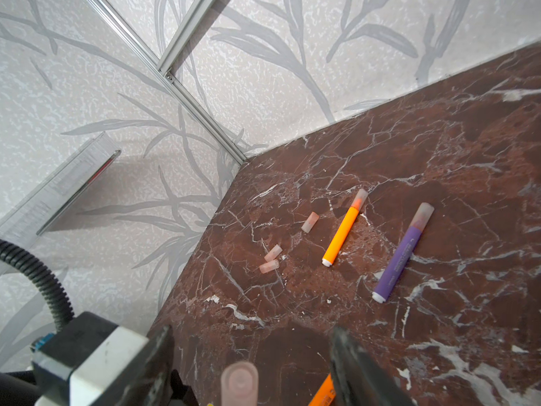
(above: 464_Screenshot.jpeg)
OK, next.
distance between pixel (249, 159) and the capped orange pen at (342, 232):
54.4 centimetres.
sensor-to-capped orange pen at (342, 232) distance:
37.0 centimetres.
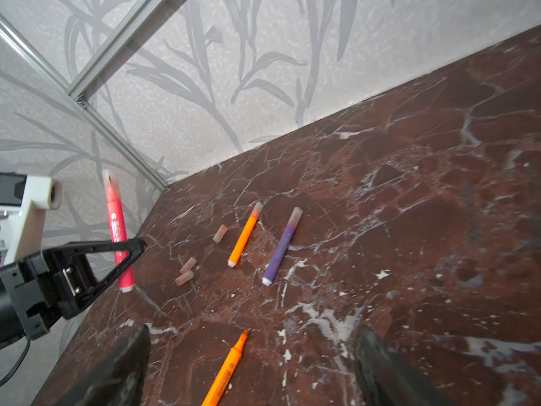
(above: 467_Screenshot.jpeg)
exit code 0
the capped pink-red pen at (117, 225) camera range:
24.3 centimetres.
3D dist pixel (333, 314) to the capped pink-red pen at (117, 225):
26.9 centimetres.
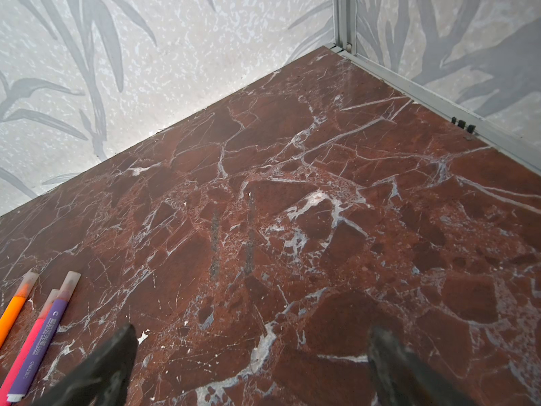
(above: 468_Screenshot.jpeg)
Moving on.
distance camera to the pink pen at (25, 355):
23.7 centimetres.
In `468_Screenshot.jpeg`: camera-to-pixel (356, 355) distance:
18.1 centimetres.
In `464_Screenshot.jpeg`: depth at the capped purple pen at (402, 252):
29.5 centimetres.
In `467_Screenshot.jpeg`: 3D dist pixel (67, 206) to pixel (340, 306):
76.5 centimetres.
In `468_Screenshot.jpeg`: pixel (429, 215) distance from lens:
22.9 centimetres.
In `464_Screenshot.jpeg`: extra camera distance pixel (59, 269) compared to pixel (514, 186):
23.1 centimetres.
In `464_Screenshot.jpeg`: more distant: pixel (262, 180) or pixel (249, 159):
Pixel (249, 159).
